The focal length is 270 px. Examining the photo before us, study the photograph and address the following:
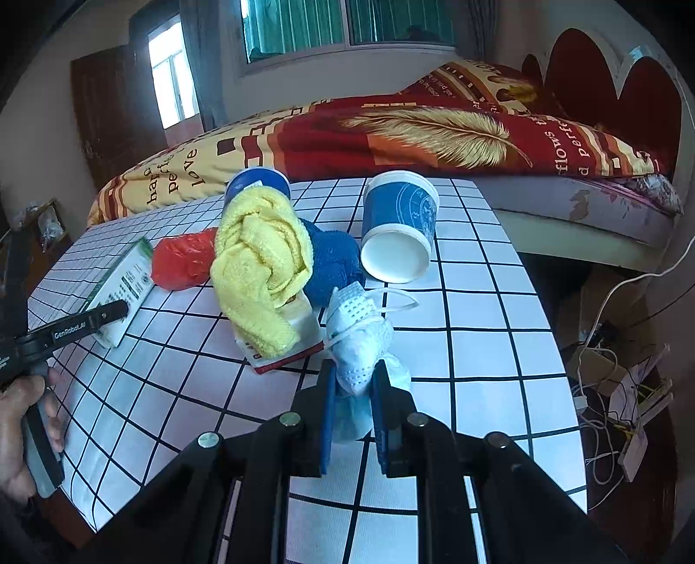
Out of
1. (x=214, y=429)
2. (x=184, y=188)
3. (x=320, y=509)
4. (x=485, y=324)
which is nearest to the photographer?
(x=320, y=509)

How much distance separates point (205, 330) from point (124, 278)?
133 millimetres

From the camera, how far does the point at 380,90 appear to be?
1.374 m

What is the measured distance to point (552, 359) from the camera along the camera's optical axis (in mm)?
139

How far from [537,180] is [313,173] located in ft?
1.382

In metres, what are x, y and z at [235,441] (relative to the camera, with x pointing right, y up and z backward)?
(-0.036, -0.045, -0.070)

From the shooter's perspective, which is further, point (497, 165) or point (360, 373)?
point (497, 165)

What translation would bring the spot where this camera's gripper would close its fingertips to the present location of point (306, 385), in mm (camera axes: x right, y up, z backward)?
(-28, -17, -28)

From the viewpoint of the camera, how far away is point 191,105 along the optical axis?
187.4 centimetres

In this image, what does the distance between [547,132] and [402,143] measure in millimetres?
307

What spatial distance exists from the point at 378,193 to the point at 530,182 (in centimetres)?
38.0

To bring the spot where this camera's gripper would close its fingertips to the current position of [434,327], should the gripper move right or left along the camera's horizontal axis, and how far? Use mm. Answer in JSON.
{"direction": "right", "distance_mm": 57}

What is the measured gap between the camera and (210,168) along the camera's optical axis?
1.501 ft

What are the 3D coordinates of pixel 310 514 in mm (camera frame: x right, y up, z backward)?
(-20, -107, -99)

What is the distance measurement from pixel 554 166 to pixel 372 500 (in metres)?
0.554

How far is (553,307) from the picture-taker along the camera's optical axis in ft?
2.278

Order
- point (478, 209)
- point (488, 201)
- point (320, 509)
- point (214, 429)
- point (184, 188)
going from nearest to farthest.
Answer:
point (320, 509), point (214, 429), point (478, 209), point (488, 201), point (184, 188)

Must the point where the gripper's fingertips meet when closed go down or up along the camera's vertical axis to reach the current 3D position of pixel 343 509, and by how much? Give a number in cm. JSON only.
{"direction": "down", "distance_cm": 6.6}

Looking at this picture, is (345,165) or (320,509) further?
(345,165)

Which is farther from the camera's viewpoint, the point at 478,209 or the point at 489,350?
the point at 478,209

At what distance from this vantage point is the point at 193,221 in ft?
1.278

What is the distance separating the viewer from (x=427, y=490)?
49 mm

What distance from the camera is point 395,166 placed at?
15.72 inches

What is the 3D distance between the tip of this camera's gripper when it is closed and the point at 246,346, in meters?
0.064

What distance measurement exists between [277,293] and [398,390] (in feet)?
0.281

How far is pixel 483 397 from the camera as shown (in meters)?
0.133

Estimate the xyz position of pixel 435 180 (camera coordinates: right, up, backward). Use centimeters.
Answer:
(13.4, 18.8, -37.5)
